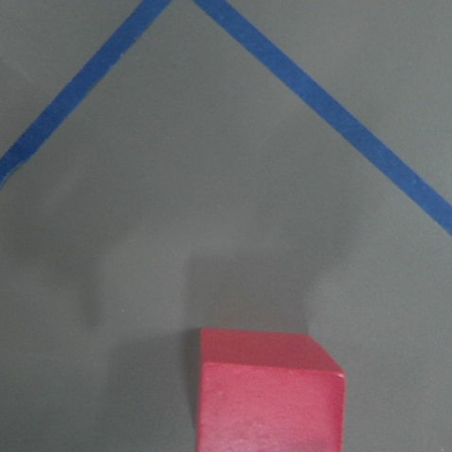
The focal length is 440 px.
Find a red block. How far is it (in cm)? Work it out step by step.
Position in the image: (271, 386)
Edges: (199, 390), (343, 395)
Span in the image = sqrt((343 - 199)^2 + (395 - 390)^2) = 144 px
Physical span: about 5.0 cm
Depth = focal length * physical span / span in the image = 440 * 5.0 / 144 = 15.3 cm
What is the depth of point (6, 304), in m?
0.199
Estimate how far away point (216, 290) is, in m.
0.199
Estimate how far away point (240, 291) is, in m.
0.198
